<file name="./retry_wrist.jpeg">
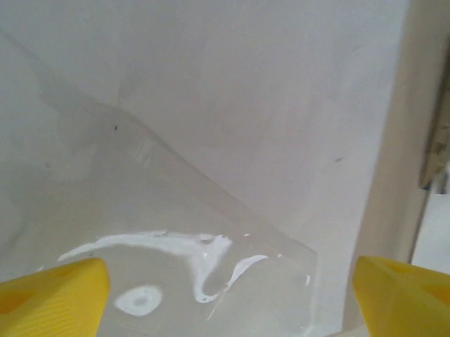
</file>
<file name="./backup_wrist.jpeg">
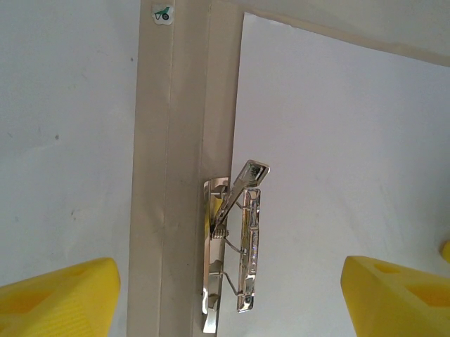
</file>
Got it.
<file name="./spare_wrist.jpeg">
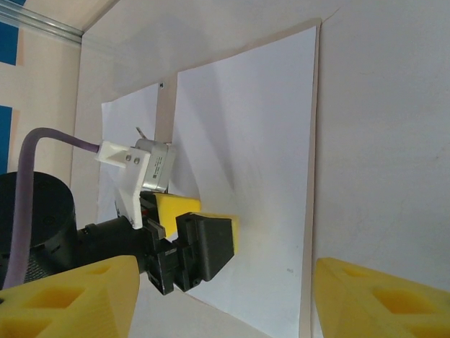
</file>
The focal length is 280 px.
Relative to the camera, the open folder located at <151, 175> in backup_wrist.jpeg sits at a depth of 0.161 m.
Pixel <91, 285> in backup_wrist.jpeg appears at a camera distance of 0.077 m.
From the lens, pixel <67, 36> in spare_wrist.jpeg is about 0.781 m away.
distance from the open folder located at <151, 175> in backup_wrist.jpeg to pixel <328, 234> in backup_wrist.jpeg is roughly 0.132 m
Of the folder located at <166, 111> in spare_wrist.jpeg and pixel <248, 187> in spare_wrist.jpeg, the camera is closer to pixel <248, 187> in spare_wrist.jpeg.
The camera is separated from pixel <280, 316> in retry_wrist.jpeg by 0.162 m.
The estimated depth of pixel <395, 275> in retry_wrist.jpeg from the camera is 0.074 m.
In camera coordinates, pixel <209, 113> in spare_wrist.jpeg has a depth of 0.361 m.
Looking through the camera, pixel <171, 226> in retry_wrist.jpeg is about 0.121 m away.
